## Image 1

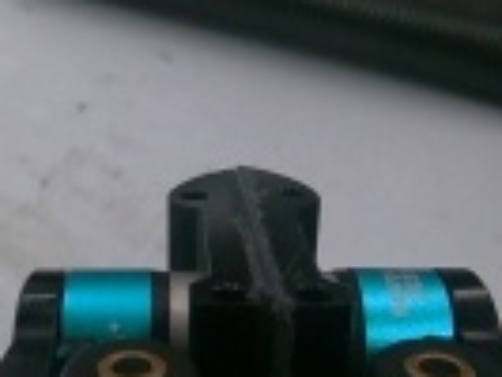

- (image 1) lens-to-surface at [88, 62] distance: 20.4 centimeters
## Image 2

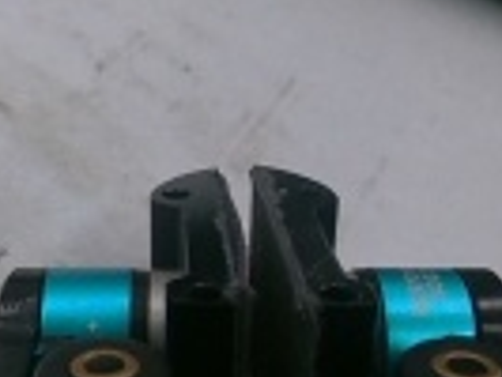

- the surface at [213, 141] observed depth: 14.4 centimeters
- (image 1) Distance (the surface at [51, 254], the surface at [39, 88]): 4.9 centimeters
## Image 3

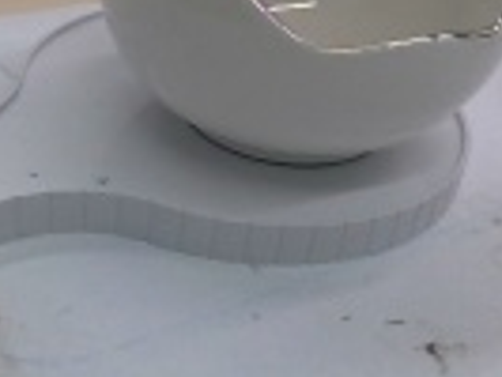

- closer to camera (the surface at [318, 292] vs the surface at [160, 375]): The surface at [160, 375]
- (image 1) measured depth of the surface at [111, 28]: 21.6 centimeters
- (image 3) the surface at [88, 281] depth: 23.7 centimeters
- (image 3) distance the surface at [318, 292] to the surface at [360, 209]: 3.3 centimeters
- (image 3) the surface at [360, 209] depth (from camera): 26.7 centimeters
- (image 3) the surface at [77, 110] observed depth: 29.1 centimeters
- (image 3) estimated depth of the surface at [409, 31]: 30.3 centimeters
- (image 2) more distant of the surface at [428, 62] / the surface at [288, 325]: The surface at [428, 62]
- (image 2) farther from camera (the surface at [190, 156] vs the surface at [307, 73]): The surface at [307, 73]
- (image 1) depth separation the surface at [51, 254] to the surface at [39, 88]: 3.1 centimeters
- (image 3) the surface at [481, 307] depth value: 25.6 centimeters
